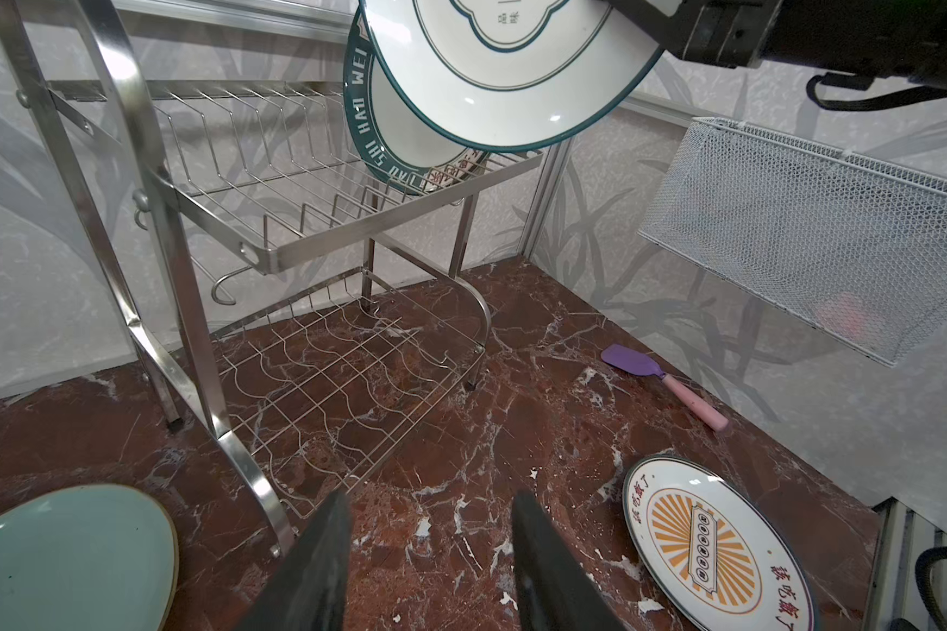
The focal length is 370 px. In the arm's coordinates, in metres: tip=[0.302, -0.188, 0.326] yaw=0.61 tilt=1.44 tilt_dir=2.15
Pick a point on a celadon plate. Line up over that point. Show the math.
Celadon plate: pixel (45, 554)
Going straight down, the gripper lands: below the image
Gap right in the image ≈ -0.287 m
Gap up in the image ≈ 0.102 m
Image right, in the arm's axes = (cos(yaw), sin(yaw)) = (cos(0.61), sin(0.61)) = (0.820, 0.573)
Image up, in the arm's axes = (-sin(yaw), cos(yaw)) = (-0.573, 0.820)
Move = gap right × image right + gap up × image up = -0.287 × (0.820, 0.573) + 0.102 × (-0.573, 0.820) = (-0.294, -0.081) m
New position = tip + move = (0.302, -0.188) + (-0.294, -0.081) = (0.008, -0.269) m
Length of the move = √((-0.294)² + (-0.081)²) = 0.305 m
Lined up to begin with (within 0.02 m)? 0.305 ≥ 0.02, so no
